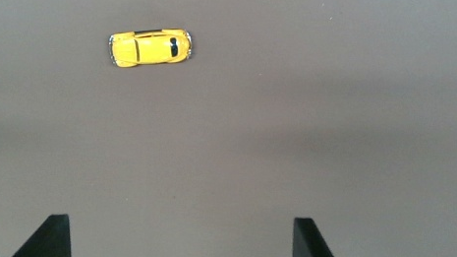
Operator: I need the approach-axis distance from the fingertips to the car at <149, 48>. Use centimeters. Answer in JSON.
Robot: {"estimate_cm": 34.9}
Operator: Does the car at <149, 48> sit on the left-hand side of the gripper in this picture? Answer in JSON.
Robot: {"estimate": true}
